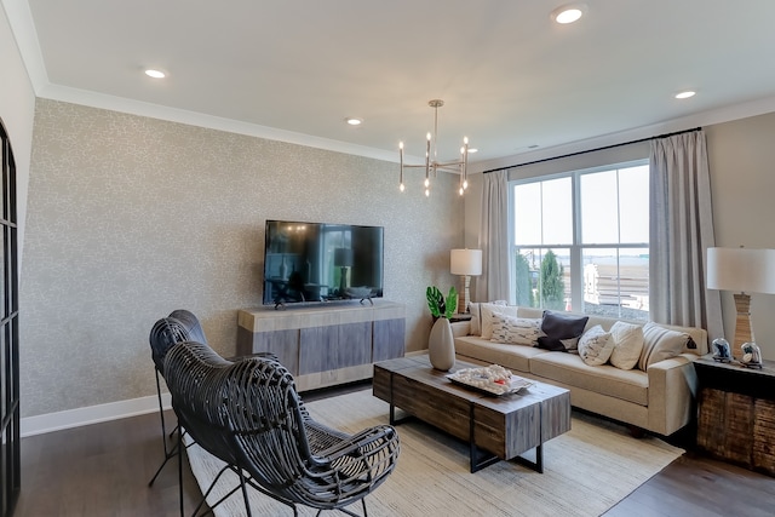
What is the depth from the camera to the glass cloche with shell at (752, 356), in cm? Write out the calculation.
Edges: (751, 341), (751, 367)
Real size parallel to the image plane: about 19.1 cm
Size in pixels = 367 - 341 = 26 px
Focal length: about 390 px
Depth = focal length * real size / size in pixels = 390 * 19.1 / 26 = 286.5 cm
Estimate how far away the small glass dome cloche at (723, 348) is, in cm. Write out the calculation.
Edges: (721, 337), (721, 362)
Real size parallel to the image plane: about 19.2 cm
Size in pixels = 362 - 337 = 25 px
Depth = focal length * real size / size in pixels = 390 * 19.2 / 25 = 299.5 cm
